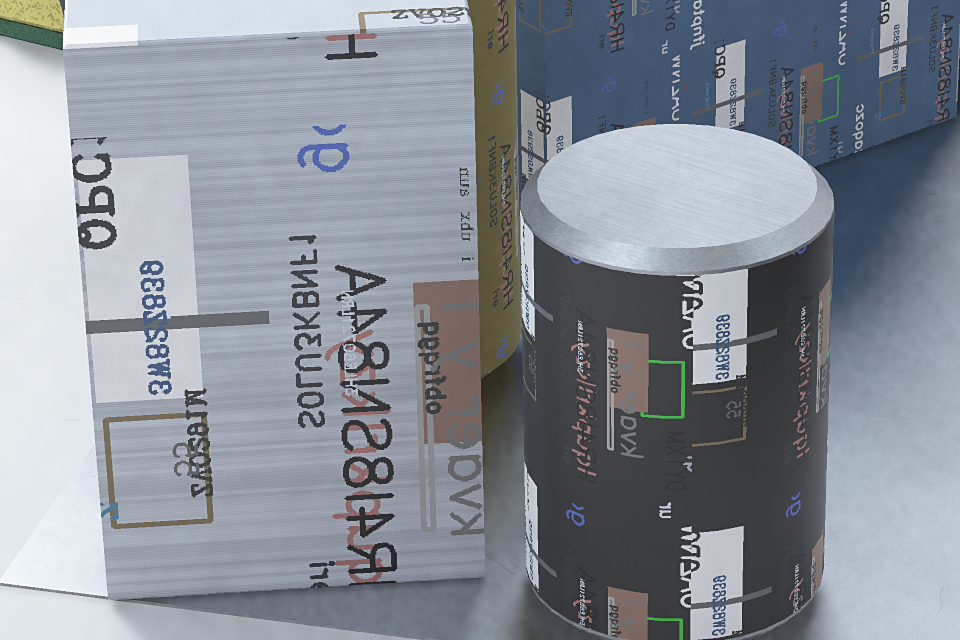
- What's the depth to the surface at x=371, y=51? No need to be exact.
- About 84 cm.
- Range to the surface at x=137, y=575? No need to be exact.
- I'd say 90 cm.
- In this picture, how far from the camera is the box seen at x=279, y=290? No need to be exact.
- It's 86 cm away.
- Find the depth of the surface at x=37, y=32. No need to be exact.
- Close to 120 cm.
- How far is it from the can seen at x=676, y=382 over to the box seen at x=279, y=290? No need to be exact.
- roughly 10 cm
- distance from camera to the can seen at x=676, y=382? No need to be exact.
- I'd estimate 84 cm.
